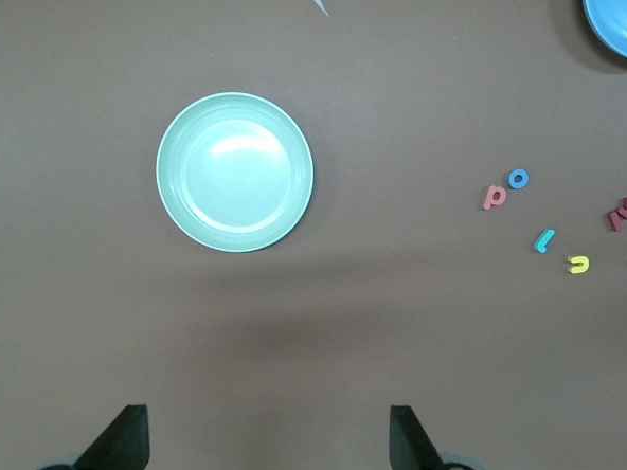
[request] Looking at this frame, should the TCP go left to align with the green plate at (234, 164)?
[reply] Yes.
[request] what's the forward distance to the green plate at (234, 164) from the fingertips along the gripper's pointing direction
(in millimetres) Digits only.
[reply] 381
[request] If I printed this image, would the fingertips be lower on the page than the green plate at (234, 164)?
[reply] Yes.
